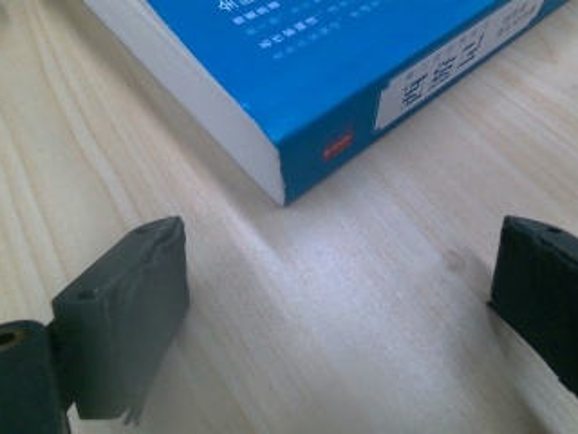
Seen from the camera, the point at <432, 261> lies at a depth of 107 mm.
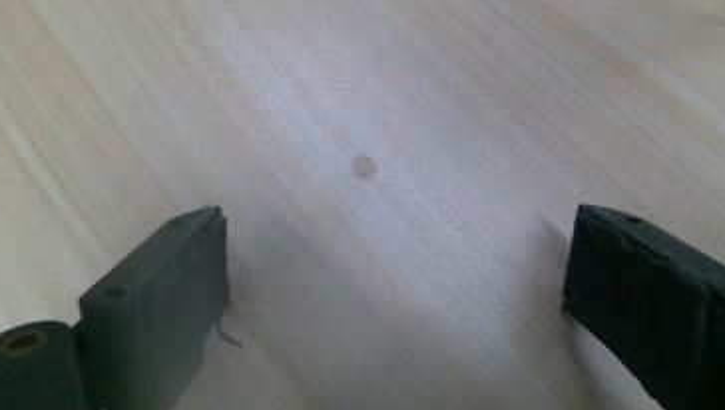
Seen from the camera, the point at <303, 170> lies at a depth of 114 mm.
